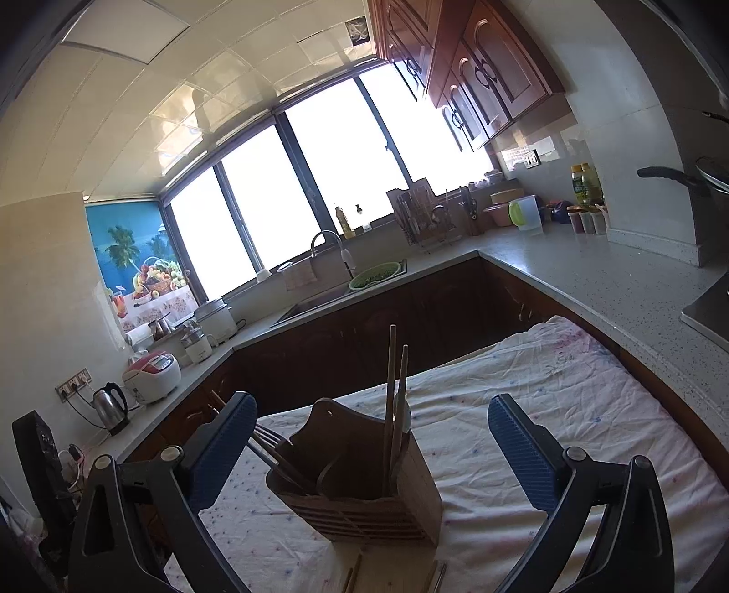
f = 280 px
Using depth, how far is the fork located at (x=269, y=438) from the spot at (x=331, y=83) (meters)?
Estimated: 2.239 m.

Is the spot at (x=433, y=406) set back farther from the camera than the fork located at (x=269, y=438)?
Yes.

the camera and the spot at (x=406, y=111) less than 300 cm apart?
Yes.

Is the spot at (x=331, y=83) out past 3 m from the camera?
No.

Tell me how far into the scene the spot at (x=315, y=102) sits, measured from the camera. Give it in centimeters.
Depth: 165.1 cm.

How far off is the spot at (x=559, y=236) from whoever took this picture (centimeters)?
Roughly 83.9 cm from the viewpoint.

